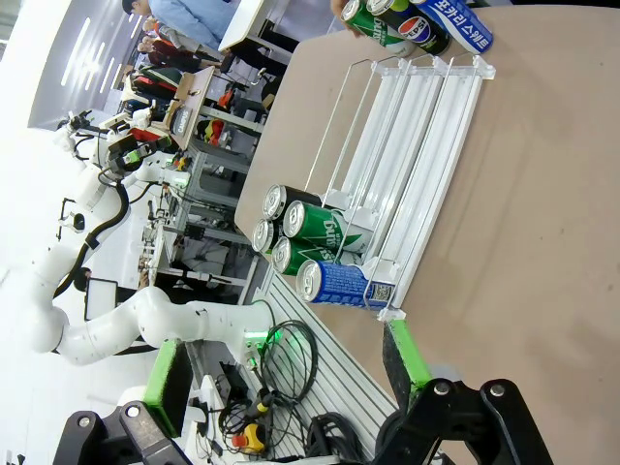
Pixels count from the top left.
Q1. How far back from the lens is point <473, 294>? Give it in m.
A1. ~0.39 m

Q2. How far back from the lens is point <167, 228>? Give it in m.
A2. ~2.63 m

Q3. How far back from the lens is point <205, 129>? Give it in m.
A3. ~4.37 m

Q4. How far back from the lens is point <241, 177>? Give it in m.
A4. ~3.02 m

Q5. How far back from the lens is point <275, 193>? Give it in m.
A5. ~0.53 m

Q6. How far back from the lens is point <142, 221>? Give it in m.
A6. ~2.72 m

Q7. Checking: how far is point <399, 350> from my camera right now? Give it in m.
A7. ~0.12 m

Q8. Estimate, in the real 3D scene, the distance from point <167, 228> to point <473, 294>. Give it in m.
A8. ~2.62 m

